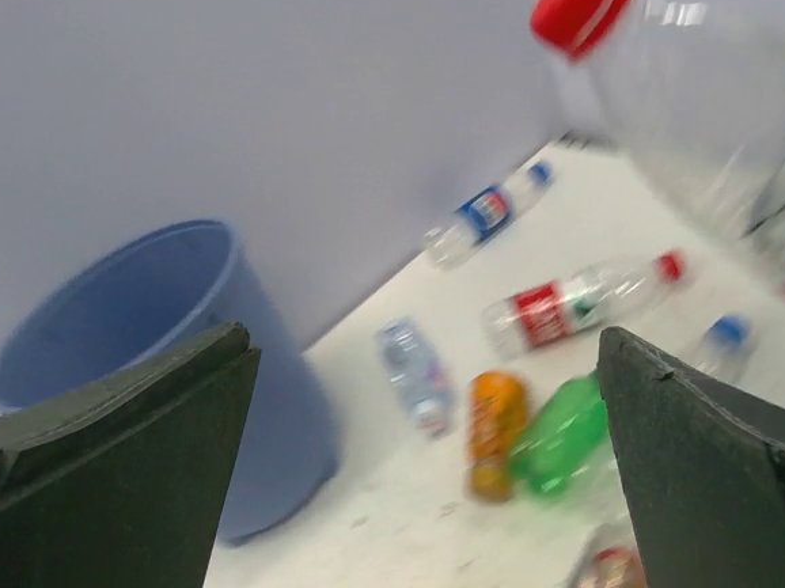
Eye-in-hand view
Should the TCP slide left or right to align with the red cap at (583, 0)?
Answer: Right.
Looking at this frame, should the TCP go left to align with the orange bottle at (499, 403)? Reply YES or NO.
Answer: NO.
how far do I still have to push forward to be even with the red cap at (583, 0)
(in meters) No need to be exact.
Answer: 0.09 meters.
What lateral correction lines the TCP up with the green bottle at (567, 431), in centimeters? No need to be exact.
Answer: Right: 11 centimeters.
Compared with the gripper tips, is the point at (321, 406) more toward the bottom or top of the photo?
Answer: Bottom.
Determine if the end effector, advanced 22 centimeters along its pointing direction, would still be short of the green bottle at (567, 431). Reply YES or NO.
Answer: NO.
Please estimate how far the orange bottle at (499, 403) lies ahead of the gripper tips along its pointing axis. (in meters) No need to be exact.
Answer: 0.17 meters.
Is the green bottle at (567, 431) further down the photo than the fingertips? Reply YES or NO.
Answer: YES.
